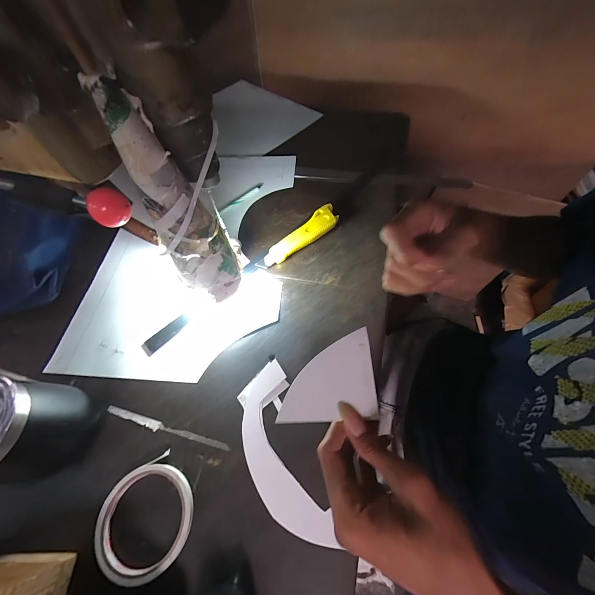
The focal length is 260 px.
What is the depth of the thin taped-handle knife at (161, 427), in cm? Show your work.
Edge pixels: (106, 409), (229, 451)
Actual span across the view ≈ 15.0 cm
Span in pixels = √((229 - 106)² + (451 - 409)²) = 130 px
Depth = focal length · actual span / span in pixels = 260 · 15.0 / 130 = 30.0 cm
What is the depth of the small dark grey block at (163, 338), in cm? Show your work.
Edge pixels: (144, 351), (188, 316)
Actual span across the view ≈ 7.8 cm
Span in pixels = √((188 - 144)² + (351 - 316)²) = 56 px
Depth = focal length · actual span / span in pixels = 260 · 7.8 / 56 = 36.2 cm
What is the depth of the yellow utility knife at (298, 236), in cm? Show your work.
Edge pixels: (256, 265), (332, 208)
Actual span across the view ≈ 15.4 cm
Span in pixels = √((332 - 256)² + (265 - 208)²) = 95 px
Depth = focal length · actual span / span in pixels = 260 · 15.4 / 95 = 42.1 cm
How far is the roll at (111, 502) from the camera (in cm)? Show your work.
Edge pixels: (143, 464), (143, 585)
Actual span across the view ≈ 12.1 cm
Span in pixels = 585 - 464 = 121 px
Depth = focal length · actual span / span in pixels = 260 · 12.1 / 121 = 26.0 cm
